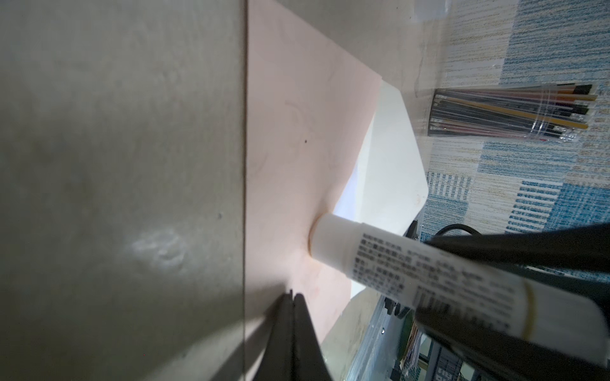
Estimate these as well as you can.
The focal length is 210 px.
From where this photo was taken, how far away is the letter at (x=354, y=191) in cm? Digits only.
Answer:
13.3
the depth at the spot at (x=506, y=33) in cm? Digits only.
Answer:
44.0
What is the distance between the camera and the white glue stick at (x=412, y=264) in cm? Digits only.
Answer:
8.0
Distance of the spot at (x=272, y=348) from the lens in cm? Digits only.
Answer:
6.5
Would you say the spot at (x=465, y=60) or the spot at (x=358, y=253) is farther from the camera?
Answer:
spot at (x=465, y=60)
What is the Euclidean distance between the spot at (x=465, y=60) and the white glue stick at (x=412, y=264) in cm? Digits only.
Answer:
61.8
